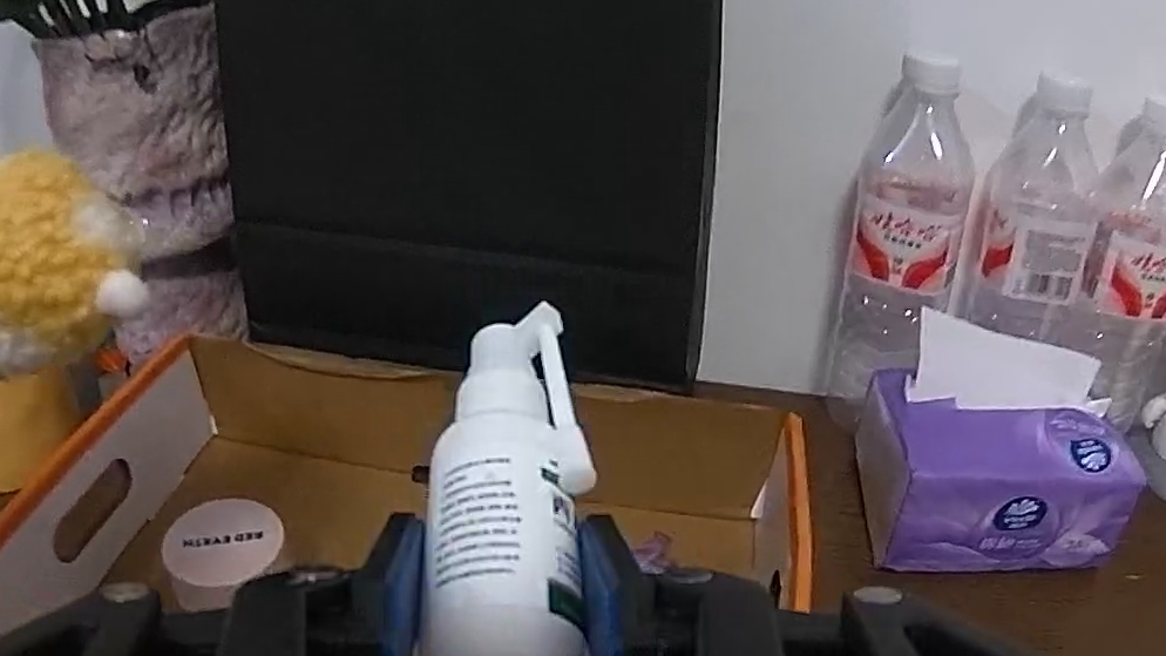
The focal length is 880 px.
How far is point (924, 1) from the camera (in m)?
0.41
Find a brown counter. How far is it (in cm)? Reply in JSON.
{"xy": [1087, 634], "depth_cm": 33.8}
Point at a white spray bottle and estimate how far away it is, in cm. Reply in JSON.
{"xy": [507, 528], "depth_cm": 13.1}
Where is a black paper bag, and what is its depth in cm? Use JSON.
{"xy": [466, 94], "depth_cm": 39.1}
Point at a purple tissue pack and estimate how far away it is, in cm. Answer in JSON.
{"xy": [1000, 493], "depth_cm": 35.5}
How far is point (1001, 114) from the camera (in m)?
0.42
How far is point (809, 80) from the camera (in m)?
0.45
